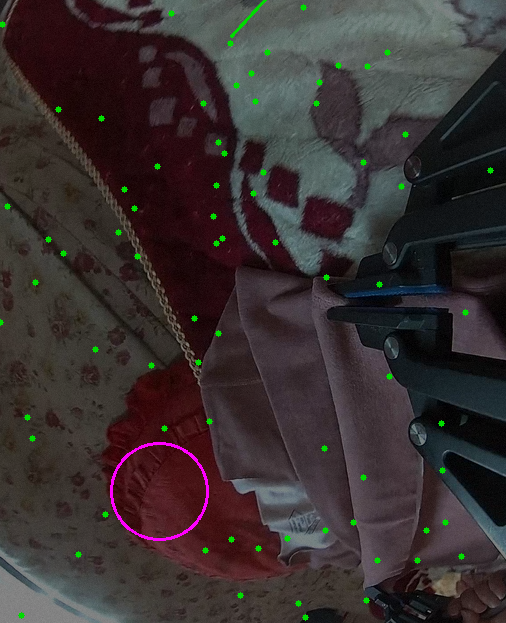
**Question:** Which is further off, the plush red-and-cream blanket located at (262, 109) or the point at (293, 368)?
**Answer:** the point at (293, 368)

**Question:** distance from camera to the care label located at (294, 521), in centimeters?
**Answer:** 19.5cm

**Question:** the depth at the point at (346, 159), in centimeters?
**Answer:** 11.4cm

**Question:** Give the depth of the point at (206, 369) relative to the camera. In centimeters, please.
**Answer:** 20.2cm

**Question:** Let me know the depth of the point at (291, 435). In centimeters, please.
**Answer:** 17.6cm

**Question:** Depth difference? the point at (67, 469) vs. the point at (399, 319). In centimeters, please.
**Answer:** 18.7cm

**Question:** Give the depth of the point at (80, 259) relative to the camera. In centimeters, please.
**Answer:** 24.5cm

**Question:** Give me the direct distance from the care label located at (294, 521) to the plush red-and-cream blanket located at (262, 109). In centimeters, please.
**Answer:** 31.5cm

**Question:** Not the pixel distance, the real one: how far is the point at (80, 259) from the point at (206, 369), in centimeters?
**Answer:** 18.0cm

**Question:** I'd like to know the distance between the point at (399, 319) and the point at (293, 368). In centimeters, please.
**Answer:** 10.8cm

